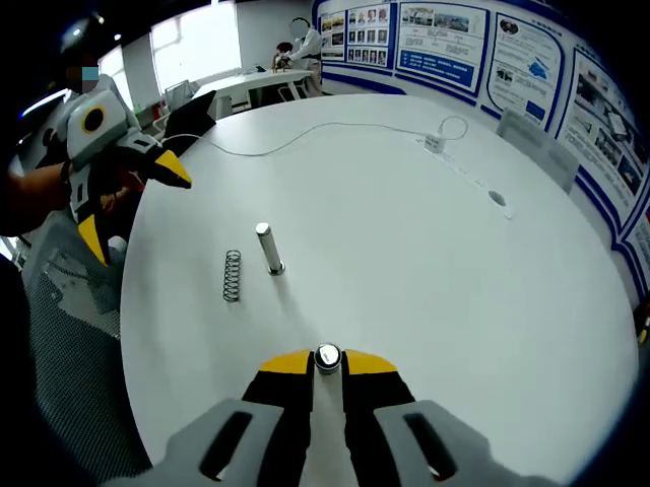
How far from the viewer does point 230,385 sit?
13.5 cm

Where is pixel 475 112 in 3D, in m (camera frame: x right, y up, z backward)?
(1.409, 1.334, -1.361)

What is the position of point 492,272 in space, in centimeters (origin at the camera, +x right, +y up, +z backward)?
(19.3, -2.5, -19.9)

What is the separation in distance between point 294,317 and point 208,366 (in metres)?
0.090

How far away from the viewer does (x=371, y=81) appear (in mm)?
2349

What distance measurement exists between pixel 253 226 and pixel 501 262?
0.311 meters

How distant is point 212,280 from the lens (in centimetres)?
19.4

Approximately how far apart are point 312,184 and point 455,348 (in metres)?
0.262

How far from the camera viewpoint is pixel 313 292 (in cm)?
18.9

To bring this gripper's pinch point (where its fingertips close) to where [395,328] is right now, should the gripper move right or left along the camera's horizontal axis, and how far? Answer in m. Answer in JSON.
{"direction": "right", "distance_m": 0.053}

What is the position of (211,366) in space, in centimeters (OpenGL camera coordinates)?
(-9.9, -9.8, -14.3)

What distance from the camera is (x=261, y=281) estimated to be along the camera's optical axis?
196 mm

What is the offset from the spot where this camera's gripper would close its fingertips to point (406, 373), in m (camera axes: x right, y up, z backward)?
(0.058, -0.037, -0.018)

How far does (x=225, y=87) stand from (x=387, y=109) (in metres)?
1.679

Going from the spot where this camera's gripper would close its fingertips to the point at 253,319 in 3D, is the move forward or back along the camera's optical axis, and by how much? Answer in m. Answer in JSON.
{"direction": "forward", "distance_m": 0.047}

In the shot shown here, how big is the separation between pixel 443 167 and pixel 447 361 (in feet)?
1.078

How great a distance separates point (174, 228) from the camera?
241mm

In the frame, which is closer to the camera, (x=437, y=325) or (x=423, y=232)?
(x=437, y=325)

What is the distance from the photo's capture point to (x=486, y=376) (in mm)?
130

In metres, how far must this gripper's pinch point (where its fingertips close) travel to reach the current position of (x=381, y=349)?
0.053

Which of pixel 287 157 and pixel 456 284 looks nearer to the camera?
pixel 456 284

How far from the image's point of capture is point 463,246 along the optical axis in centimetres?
22.2

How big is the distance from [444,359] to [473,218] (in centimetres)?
20.4

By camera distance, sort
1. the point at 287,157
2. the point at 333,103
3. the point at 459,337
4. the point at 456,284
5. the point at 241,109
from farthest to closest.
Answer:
the point at 241,109, the point at 333,103, the point at 287,157, the point at 456,284, the point at 459,337

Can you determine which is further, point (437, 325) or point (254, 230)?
point (254, 230)

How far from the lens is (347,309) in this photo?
17.9 cm

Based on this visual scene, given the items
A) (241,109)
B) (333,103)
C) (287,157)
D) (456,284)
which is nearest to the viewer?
(456,284)
